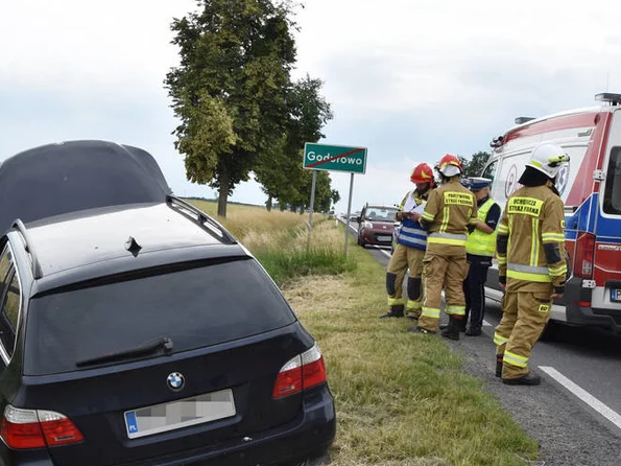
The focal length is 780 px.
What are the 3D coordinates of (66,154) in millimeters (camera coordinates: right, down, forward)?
(-2693, -867, 8514)

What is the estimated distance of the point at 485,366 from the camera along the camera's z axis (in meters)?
7.29

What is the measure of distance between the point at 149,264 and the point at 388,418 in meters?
2.21

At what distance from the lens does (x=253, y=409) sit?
3.56 meters

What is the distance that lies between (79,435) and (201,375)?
57cm

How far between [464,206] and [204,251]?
207 inches

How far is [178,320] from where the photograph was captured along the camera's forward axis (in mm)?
3536

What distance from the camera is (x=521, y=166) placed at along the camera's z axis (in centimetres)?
957

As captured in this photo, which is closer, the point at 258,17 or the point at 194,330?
the point at 194,330

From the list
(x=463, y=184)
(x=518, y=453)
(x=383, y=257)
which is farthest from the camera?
(x=383, y=257)

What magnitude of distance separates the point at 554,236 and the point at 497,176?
4.79m

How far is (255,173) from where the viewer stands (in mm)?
42004

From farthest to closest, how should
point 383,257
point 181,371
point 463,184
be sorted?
point 383,257, point 463,184, point 181,371

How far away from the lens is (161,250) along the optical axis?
150 inches

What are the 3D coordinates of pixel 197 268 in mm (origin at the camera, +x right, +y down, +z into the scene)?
(-547, 170, 3742)

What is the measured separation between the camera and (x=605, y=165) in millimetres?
7685

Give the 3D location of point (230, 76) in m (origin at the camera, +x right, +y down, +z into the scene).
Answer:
(-3.96, -7.67, 38.28)

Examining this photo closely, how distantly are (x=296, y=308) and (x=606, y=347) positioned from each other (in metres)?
4.24

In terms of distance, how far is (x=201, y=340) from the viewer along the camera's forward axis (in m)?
3.50

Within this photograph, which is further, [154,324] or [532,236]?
[532,236]

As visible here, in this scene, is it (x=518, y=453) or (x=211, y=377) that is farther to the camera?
(x=518, y=453)

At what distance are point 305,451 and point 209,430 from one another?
0.53 m

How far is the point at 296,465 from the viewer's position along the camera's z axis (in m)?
3.70
